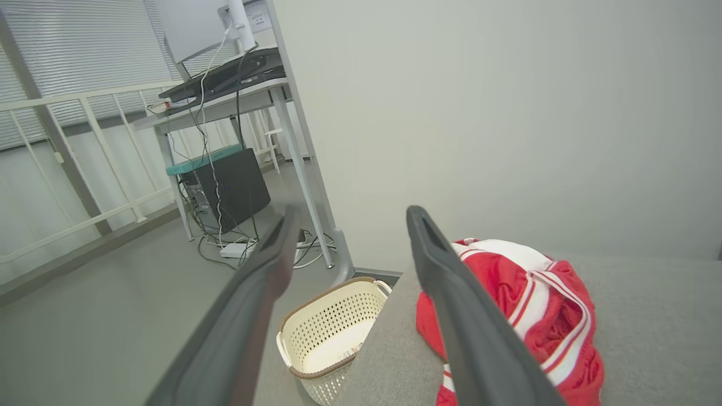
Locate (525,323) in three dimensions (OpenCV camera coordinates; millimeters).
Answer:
(152, 119, 250)

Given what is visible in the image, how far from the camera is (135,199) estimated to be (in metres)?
1.97

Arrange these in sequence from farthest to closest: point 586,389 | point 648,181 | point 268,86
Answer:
1. point 268,86
2. point 648,181
3. point 586,389

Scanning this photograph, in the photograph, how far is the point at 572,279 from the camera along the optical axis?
0.28 meters

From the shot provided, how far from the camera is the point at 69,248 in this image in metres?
1.75

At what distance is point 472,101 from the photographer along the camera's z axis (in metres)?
0.66

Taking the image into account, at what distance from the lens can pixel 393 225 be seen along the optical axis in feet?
3.04

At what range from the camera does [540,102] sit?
1.941ft

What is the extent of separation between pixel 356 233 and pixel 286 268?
946 mm

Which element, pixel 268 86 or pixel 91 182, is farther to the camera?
pixel 91 182

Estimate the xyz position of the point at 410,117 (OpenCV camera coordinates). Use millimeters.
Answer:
(136, -208, 743)

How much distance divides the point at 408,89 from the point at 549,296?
589mm

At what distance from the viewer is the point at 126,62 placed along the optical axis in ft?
6.25

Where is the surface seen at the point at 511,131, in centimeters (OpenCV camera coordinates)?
(35.5, -14.9, 64.2)

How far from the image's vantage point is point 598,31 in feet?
1.64

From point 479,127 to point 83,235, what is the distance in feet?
8.27

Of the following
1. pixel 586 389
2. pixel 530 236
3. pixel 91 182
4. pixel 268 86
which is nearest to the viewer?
pixel 586 389

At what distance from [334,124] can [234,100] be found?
484mm

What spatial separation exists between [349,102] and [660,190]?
2.473 feet

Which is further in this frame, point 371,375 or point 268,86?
point 268,86

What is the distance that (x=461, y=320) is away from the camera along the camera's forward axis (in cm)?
6.1

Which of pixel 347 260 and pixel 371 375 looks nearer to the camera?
pixel 371 375

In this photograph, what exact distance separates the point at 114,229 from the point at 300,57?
2.06 m
